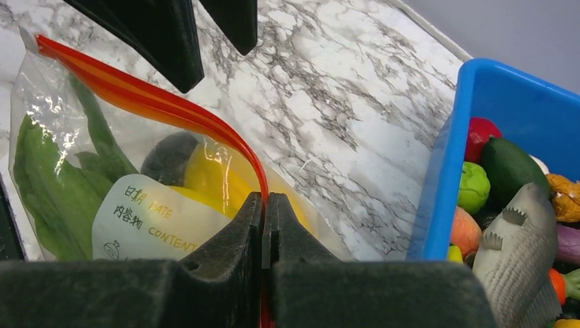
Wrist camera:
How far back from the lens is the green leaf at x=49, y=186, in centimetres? around 17.5 cm
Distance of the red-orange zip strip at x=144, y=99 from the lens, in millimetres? around 160 mm
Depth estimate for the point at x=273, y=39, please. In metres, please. around 0.560 m
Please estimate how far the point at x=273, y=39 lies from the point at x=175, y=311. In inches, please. around 22.5 in
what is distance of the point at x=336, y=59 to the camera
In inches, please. around 22.1 in
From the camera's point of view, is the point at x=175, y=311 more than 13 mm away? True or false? true
